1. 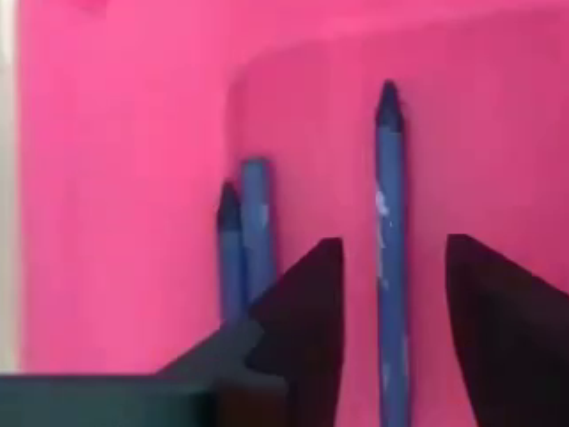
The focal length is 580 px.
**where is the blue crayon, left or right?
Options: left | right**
right

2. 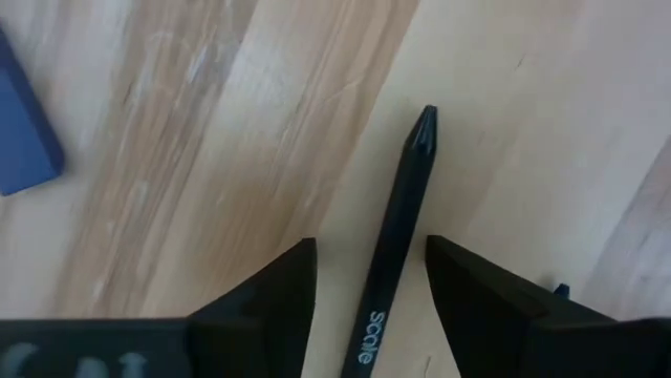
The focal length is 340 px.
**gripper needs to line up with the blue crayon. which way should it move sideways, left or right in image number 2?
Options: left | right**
left

